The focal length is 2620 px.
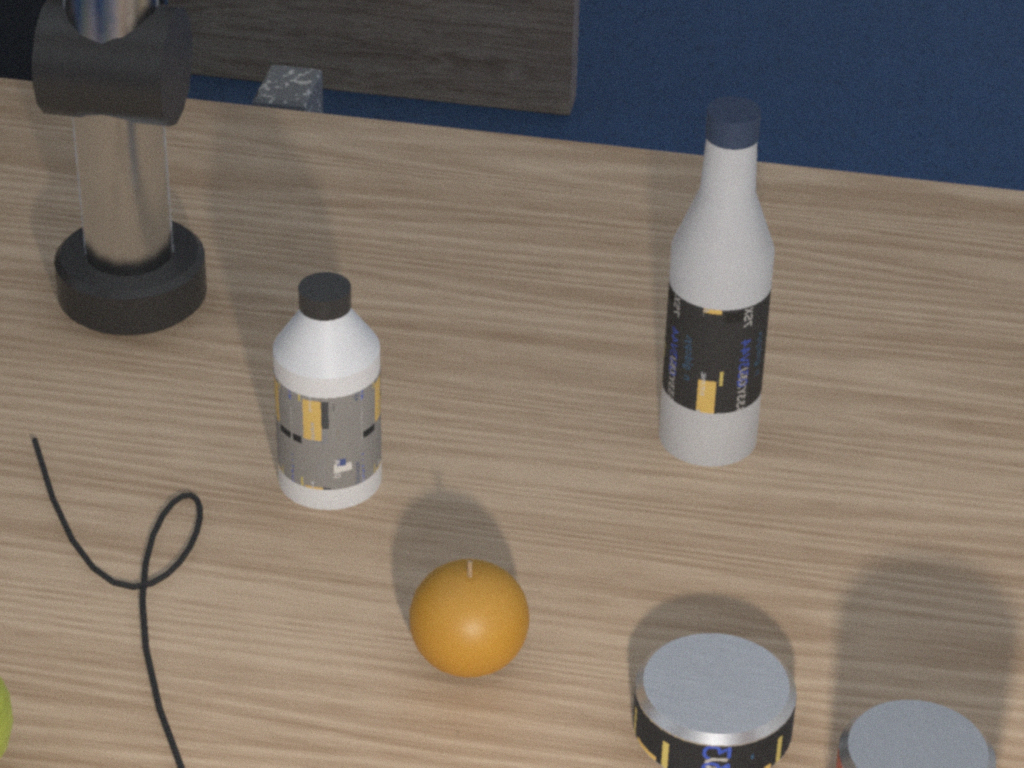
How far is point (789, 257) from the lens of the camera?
1761mm

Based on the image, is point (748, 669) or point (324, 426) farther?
point (324, 426)

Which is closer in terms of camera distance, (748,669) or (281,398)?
(748,669)

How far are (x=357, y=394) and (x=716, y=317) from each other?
8.34 inches

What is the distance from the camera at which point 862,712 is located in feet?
4.114

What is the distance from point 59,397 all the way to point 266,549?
0.198 meters

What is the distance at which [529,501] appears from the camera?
60.95 inches

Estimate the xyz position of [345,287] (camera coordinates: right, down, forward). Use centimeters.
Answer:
(-9.4, -5.5, 148.0)

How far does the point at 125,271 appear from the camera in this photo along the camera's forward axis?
1664 millimetres

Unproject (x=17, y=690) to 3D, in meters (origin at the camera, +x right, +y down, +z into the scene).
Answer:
(-0.267, 0.165, 1.411)

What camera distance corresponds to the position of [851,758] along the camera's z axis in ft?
4.026

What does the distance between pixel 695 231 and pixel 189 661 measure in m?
0.375

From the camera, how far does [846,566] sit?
150.6 cm

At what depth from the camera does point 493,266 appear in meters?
1.745

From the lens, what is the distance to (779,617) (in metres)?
1.470

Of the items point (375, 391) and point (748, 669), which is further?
point (375, 391)

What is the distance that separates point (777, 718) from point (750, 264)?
27.9cm
